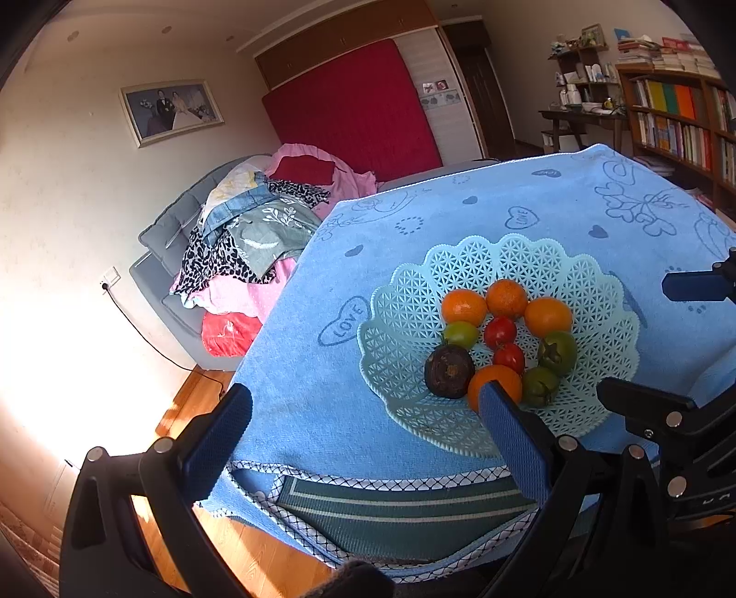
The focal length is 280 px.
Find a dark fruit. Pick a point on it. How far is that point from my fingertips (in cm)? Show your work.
Where the fingertips would meet: at (364, 377), depth ≈ 13.1 cm
Dark fruit: at (448, 368), depth ≈ 19.5 cm
Ahead = object depth − fingertip depth = 19.5 − 13.1 = 6.4 cm
Right of the fingertips ≈ 6.0 cm
Down from the fingertips ≈ 1.2 cm
Straight-line distance = √(ahead² + right² + down²) = √(6.4² + 6.0² + 1.2²) = 8.9 cm
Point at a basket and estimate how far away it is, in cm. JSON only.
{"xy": [405, 326], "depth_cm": 24.6}
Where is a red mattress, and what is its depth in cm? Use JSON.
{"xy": [356, 106], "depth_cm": 268.5}
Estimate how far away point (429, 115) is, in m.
2.832
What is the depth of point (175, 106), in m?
1.552
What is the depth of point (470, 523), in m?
0.125
